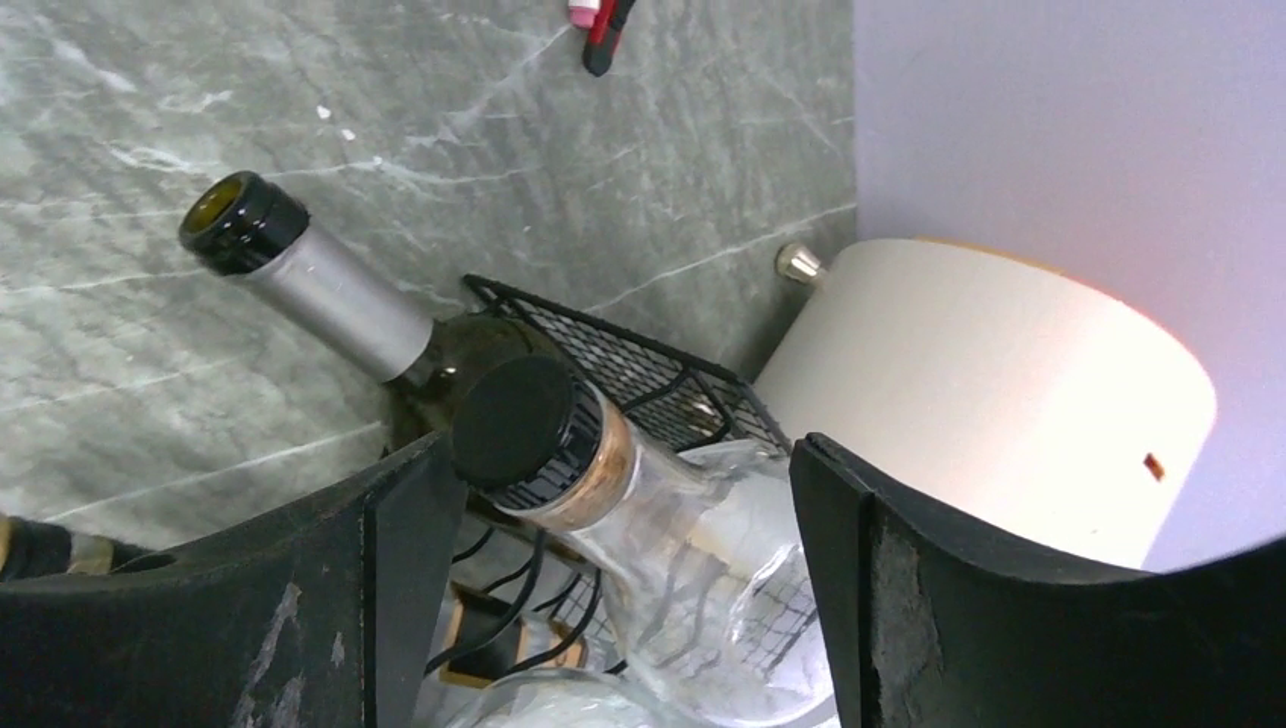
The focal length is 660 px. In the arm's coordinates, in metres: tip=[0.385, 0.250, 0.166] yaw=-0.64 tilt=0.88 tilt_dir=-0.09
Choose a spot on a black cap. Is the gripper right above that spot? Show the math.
Black cap: at (528, 413)
Going straight down, the gripper lands at: (629, 443)
Error right in the picture ≈ -0.029 m
Error up in the picture ≈ 0.022 m
Picture right, in the arm's axes = (cos(yaw), sin(yaw)) = (cos(-0.64), sin(-0.64)) = (0.802, -0.597)
Picture up, in the arm's axes = (-sin(yaw), cos(yaw)) = (0.597, 0.802)
Move = error right × picture right + error up × picture up = -0.029 × (0.802, -0.597) + 0.022 × (0.597, 0.802) = (-0.010, 0.035) m
Target = tip + move = (0.385, 0.250) + (-0.010, 0.035) = (0.375, 0.285) m
Length of the move = √((-0.010)² + 0.035²) = 0.036 m
Lined up (within 0.02 m)? 0.036 ≥ 0.02, so no
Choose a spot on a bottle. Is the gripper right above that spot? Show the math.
Bottle: at (734, 637)
Going straight down, the gripper lands at: (629, 443)
Error right in the picture ≈ 0.031 m
Error up in the picture ≈ -0.080 m
Picture right, in the arm's axes = (cos(yaw), sin(yaw)) = (cos(-0.64), sin(-0.64)) = (0.802, -0.597)
Picture up, in the arm's axes = (-sin(yaw), cos(yaw)) = (0.597, 0.802)
Move = error right × picture right + error up × picture up = 0.031 × (0.802, -0.597) + (-0.080) × (0.597, 0.802) = (-0.023, -0.083) m
Target = tip + move = (0.385, 0.250) + (-0.023, -0.083) = (0.362, 0.167) m
Length of the move = √((-0.023)² + (-0.083)²) = 0.086 m
Lined up (within 0.02 m)? 0.086 ≥ 0.02, so no
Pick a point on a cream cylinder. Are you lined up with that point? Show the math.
Cream cylinder: at (971, 367)
Going straight down, the gripper lands at: (629, 443)
Error right in the picture ≈ 0.230 m
Error up in the picture ≈ -0.064 m, ignoring height (the point only appears above the landing spot because of the viewpoint)
Picture right, in the arm's axes = (cos(yaw), sin(yaw)) = (cos(-0.64), sin(-0.64)) = (0.802, -0.597)
Picture up, in the arm's axes = (-sin(yaw), cos(yaw)) = (0.597, 0.802)
Move = error right × picture right + error up × picture up = 0.230 × (0.802, -0.597) + (-0.064) × (0.597, 0.802) = (0.146, -0.189) m
Target = tip + move = (0.385, 0.250) + (0.146, -0.189) = (0.531, 0.061) m
Length of the move = √(0.146² + (-0.189)²) = 0.239 m
Lined up (within 0.02 m)? 0.239 ≥ 0.02, so no
